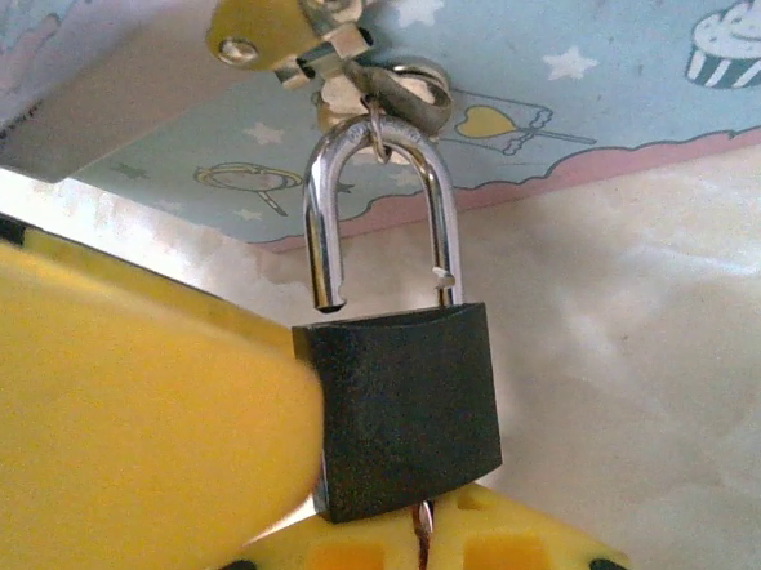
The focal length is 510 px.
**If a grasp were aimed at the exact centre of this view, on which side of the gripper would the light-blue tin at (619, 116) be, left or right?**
right

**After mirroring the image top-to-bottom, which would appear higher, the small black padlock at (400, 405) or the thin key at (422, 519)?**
the thin key

